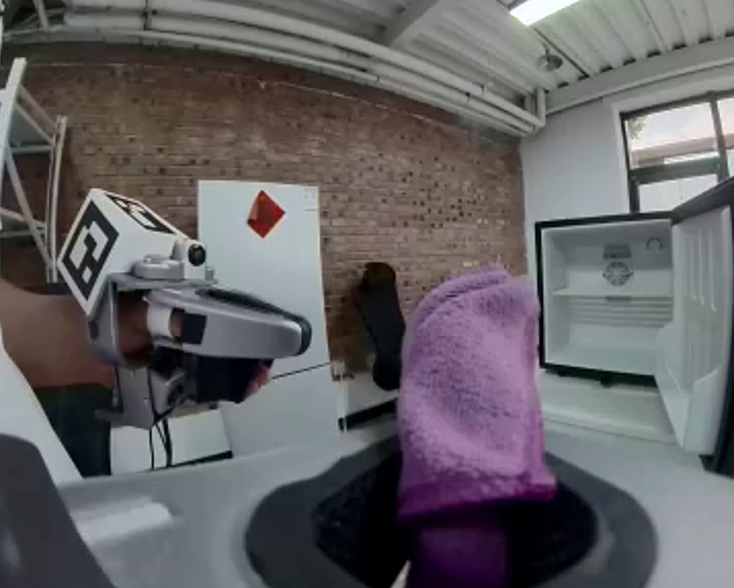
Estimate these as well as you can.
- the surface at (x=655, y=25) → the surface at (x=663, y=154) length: 1.14 metres.
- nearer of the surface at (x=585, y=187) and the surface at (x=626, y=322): The surface at (x=626, y=322).
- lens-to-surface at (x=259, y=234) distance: 1.21 metres.
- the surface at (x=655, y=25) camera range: 1.06 metres.
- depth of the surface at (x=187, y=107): 1.55 metres.
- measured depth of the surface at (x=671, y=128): 1.58 metres.
